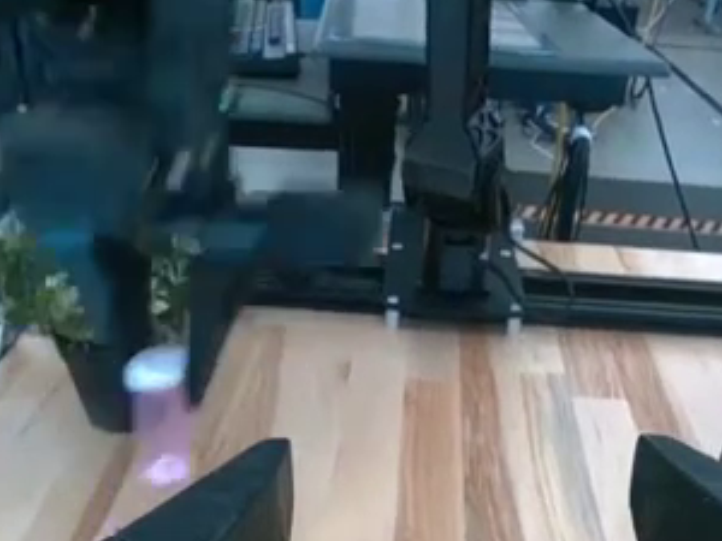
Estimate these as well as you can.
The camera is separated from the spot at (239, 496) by 83 millimeters.
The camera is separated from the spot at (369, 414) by 601 millimeters.
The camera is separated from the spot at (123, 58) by 298 millimeters.
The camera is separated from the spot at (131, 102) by 293 millimeters.
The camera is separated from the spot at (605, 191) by 3363 millimeters.
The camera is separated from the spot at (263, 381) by 640 millimeters.
